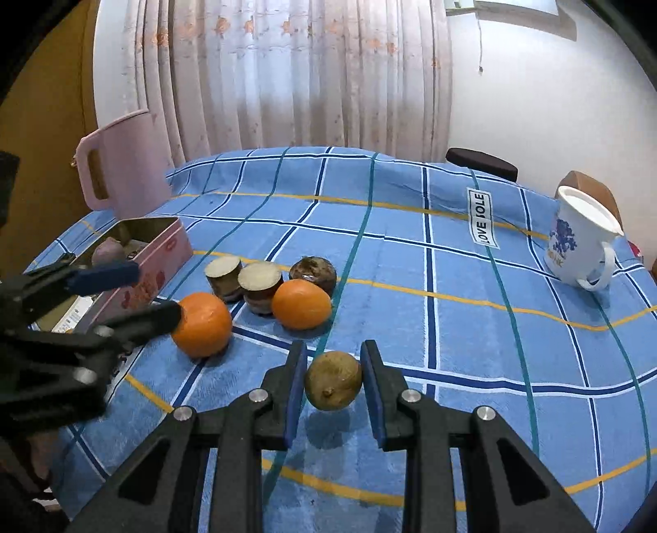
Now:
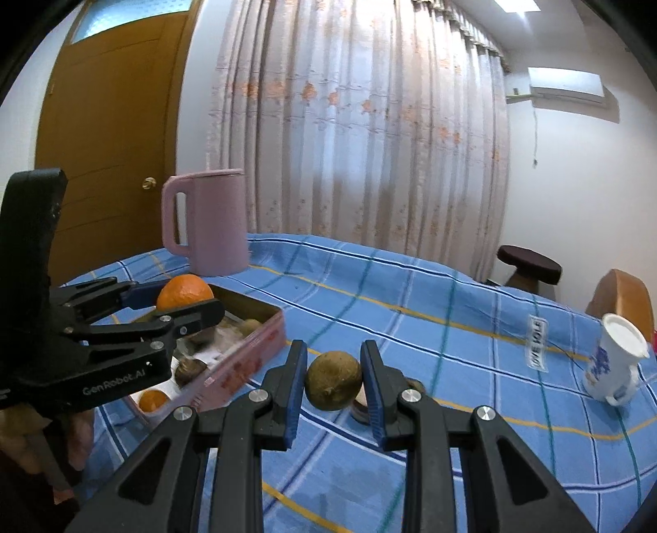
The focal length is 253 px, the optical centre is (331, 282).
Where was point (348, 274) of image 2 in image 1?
[261, 176]
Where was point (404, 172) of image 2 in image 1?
[334, 84]
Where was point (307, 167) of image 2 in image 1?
[230, 97]
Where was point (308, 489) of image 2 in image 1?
[200, 399]
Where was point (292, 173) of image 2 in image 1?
[215, 105]
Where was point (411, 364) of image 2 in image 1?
[323, 246]
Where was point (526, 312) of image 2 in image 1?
[463, 185]
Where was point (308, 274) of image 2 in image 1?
[223, 187]
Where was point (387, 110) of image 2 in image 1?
[310, 28]
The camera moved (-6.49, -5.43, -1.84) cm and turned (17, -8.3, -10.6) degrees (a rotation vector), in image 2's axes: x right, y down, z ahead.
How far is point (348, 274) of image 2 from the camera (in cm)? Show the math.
Match in image 1: (261, 176)
Lens distortion: too large to triangulate
Depth ≈ 45.2 cm
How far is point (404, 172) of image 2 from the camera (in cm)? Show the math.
Match in image 1: (334, 84)
Lens distortion: too large to triangulate
Depth ≈ 131.5 cm
